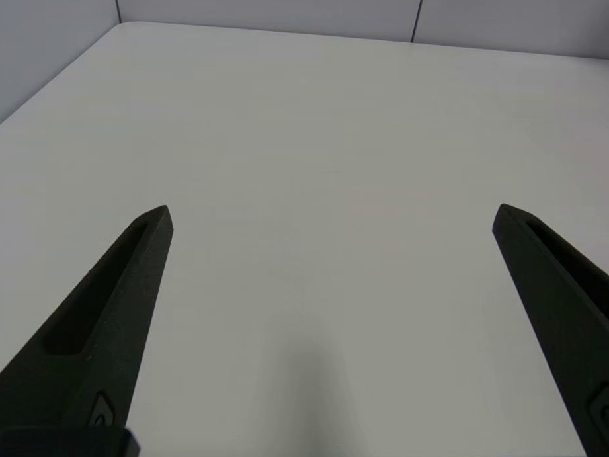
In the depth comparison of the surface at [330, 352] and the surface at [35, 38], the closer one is the surface at [330, 352].
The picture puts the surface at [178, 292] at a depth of 24.1 centimetres.
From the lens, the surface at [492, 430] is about 18.8 centimetres away.
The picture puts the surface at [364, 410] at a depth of 19.3 centimetres.
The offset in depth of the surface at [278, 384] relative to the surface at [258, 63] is -31.2 centimetres.
